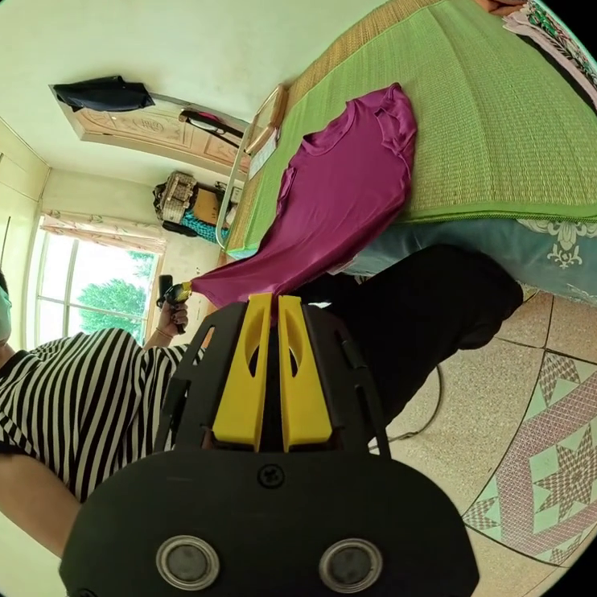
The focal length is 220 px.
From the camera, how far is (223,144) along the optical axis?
1.709 meters

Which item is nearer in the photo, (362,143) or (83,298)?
(362,143)

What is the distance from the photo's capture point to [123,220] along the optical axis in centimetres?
242.5

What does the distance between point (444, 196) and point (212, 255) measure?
334.9cm

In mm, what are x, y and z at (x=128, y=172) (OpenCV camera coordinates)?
(-2188, -1685, 2148)

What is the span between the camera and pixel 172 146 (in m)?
1.784

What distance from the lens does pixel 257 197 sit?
104.1cm

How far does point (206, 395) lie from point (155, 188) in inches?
125.42

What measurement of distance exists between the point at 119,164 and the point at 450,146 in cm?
326.5

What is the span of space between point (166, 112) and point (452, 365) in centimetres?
235.3

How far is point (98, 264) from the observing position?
2.435 metres

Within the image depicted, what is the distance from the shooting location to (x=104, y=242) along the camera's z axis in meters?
2.307

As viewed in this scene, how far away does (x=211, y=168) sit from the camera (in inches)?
83.34

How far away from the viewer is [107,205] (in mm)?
2266

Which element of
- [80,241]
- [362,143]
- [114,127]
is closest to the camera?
[362,143]

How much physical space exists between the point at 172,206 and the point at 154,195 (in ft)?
1.576

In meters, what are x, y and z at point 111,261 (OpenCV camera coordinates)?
(-2.685, -0.544, 2.527)

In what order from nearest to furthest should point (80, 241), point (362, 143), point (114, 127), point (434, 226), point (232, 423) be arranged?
point (232, 423) → point (434, 226) → point (362, 143) → point (114, 127) → point (80, 241)

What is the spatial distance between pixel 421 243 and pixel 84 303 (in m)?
3.959

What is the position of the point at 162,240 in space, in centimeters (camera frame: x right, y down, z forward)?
(-190.2, -83.3, 274.2)

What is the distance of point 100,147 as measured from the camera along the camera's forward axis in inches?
59.73

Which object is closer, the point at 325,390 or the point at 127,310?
the point at 325,390

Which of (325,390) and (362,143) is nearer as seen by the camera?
(325,390)
